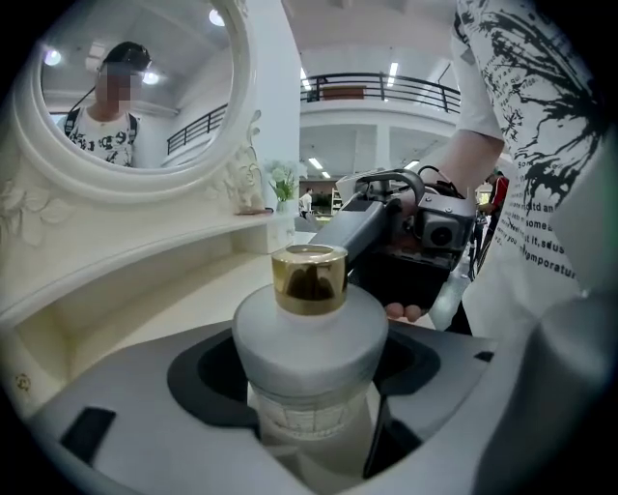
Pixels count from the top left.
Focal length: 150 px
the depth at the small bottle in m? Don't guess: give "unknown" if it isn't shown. around 0.066m
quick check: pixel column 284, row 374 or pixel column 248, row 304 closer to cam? pixel column 284, row 374
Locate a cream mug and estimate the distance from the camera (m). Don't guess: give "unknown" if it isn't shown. unknown
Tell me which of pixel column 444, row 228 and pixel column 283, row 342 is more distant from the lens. pixel column 444, row 228
